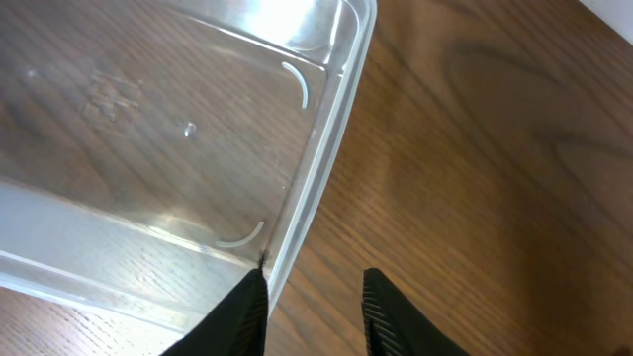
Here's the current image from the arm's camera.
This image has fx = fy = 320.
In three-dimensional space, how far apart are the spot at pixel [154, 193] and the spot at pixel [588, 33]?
37.0 cm

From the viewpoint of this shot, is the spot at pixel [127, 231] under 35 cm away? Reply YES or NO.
YES

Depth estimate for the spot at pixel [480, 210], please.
25.3 cm

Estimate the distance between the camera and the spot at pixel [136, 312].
23.7 cm

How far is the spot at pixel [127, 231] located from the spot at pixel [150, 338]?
8.2 cm

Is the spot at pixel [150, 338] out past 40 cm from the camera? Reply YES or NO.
NO

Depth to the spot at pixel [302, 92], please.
24.8 cm

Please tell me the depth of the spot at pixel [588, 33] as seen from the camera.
26.1 cm

